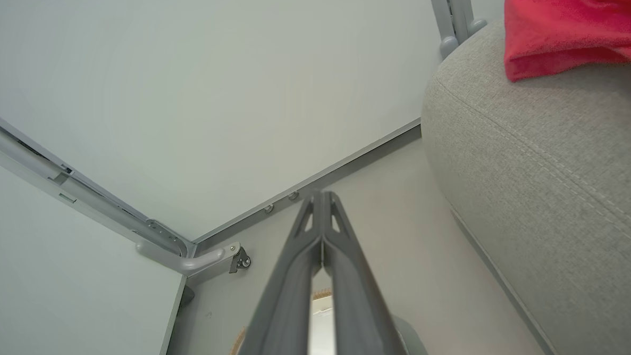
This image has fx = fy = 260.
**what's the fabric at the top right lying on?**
The red fabric is lying on the grey upholstered piece.

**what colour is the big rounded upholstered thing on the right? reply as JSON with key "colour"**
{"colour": "grey"}

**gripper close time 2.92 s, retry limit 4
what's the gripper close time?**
The gripper close time is 2.92 s.

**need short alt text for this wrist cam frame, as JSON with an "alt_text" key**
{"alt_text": "Tilted view past a grey gripper towards a pale floor, white panels on a metal frame with a caster, and upholstered furniture at the right."}

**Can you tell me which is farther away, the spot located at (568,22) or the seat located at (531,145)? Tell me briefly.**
the seat

